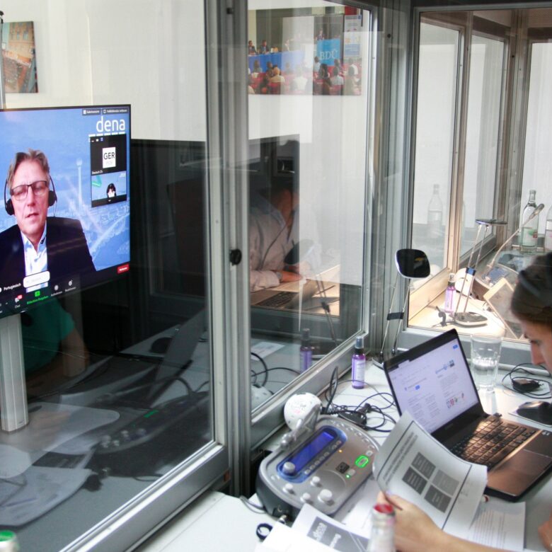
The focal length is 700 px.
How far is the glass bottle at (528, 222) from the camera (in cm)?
261.7
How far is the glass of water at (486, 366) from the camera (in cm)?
255.7
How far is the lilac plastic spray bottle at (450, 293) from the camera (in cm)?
279.7
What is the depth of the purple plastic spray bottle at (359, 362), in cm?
244.1
